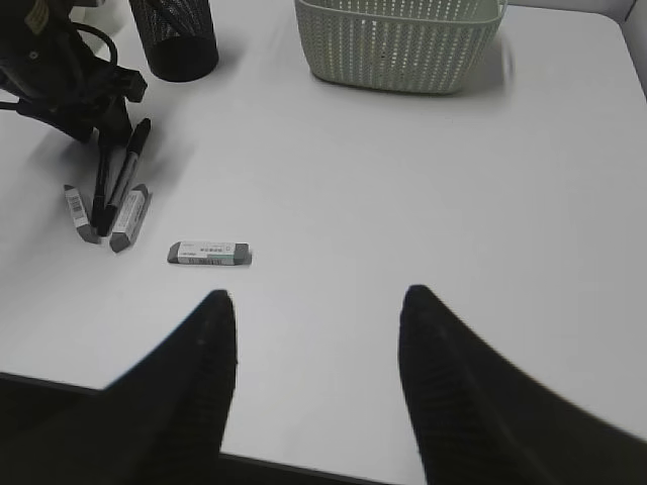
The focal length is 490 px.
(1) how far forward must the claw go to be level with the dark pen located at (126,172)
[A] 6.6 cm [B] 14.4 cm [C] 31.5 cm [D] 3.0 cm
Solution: [C]
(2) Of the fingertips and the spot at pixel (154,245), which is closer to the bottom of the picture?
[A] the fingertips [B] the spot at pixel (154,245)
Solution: [A]
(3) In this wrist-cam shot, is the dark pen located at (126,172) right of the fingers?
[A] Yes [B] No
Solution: [B]
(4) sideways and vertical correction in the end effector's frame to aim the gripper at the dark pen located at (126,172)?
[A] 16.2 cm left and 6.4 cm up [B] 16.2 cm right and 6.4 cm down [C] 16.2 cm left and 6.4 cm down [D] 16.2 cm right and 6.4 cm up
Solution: [C]
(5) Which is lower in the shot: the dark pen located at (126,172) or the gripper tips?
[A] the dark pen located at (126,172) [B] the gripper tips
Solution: [B]
